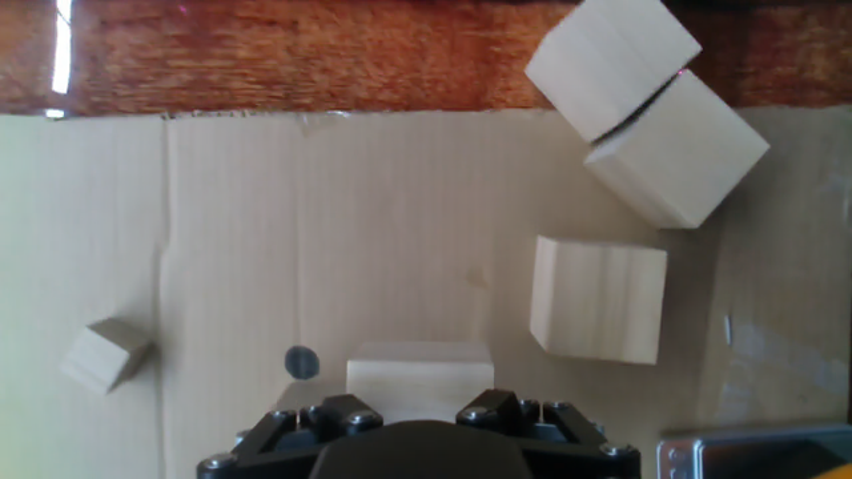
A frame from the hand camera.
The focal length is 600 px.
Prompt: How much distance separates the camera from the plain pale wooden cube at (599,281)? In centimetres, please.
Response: about 32.2 cm

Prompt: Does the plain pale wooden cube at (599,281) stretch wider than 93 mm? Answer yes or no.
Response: no

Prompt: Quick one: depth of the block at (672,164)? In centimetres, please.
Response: about 32.1 cm

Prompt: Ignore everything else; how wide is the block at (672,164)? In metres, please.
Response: about 0.076 m

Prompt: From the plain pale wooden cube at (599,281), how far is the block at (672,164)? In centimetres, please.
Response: about 7.3 cm

